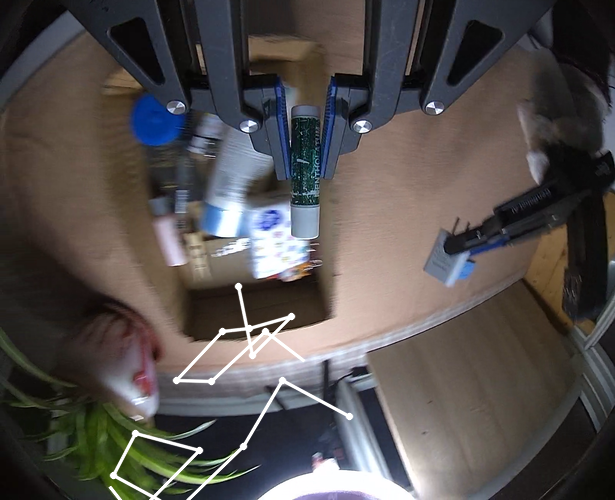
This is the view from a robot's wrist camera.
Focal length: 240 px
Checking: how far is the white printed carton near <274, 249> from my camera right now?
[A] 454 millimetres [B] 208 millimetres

B

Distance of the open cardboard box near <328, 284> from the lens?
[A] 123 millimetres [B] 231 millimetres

B

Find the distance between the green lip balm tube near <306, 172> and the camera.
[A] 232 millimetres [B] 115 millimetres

B

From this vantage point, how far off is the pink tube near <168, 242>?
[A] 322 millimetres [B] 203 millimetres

B

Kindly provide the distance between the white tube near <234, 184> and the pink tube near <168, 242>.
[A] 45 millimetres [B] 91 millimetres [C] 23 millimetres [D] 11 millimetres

B

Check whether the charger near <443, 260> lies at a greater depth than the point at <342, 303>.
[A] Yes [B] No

B

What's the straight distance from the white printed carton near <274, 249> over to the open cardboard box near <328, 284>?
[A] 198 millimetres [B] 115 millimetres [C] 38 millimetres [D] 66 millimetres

D

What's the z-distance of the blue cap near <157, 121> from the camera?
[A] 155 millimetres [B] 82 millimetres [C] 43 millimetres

A

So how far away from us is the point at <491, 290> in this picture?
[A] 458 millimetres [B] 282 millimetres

A

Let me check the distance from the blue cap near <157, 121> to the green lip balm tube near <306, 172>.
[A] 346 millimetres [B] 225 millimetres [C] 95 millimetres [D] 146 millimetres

D

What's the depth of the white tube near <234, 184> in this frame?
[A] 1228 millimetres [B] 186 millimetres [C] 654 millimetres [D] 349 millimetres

B

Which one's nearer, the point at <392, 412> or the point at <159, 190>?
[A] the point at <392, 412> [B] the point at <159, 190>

B

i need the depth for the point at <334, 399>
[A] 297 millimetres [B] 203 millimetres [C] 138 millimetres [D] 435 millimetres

D

